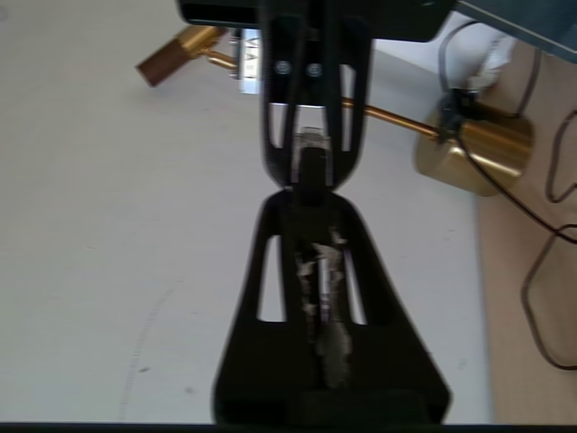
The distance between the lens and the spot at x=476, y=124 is 20.7 inches.
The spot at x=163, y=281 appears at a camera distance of 16.9 inches.
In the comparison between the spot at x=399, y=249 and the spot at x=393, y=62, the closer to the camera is the spot at x=399, y=249.
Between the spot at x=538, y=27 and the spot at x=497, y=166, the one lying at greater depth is the spot at x=497, y=166.
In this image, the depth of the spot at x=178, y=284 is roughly 17.0 inches.
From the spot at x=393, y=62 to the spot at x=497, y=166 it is 12.5 inches.
